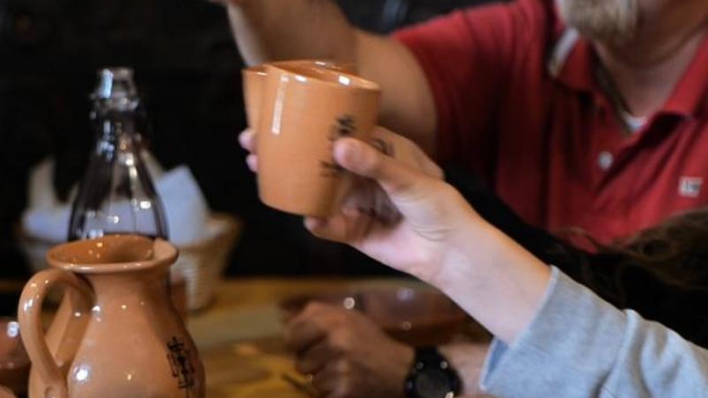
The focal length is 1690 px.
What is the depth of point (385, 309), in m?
2.389
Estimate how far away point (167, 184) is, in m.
2.611
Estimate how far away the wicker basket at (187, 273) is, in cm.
259.0
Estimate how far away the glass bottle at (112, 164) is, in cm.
226.0
